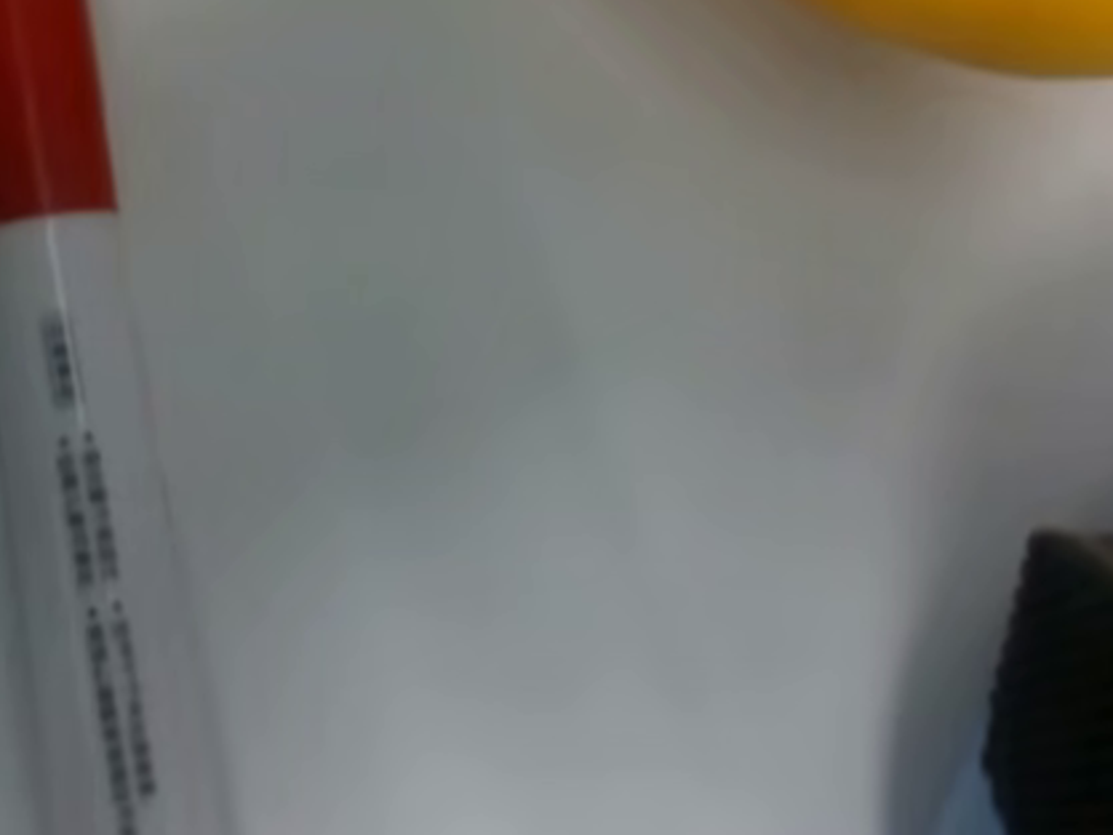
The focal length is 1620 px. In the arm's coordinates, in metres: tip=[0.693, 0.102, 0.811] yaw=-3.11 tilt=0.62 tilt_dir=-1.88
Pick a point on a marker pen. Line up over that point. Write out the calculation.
Marker pen: at (137, 817)
Going straight down, the gripper lands at: (228, 620)
Offset right in the image ≈ -0.012 m
Offset up in the image ≈ -0.018 m
Image right, in the arm's axes = (cos(yaw), sin(yaw)) = (cos(-3.11), sin(-3.11)) = (-1.000, -0.032)
Image up, in the arm's axes = (-sin(yaw), cos(yaw)) = (0.032, -1.000)
Move = offset right · image right + offset up · image up = -0.012 · (-1.000, -0.032) + (-0.018) · (0.032, -1.000) = (0.011, 0.018) m
New position = tip + move = (0.693, 0.102) + (0.011, 0.018) = (0.704, 0.120) m
Length of the move = √(0.011² + 0.018²) = 0.021 m
Lined up before the move (within 0.02 m)? 0.021 ≥ 0.02, so no
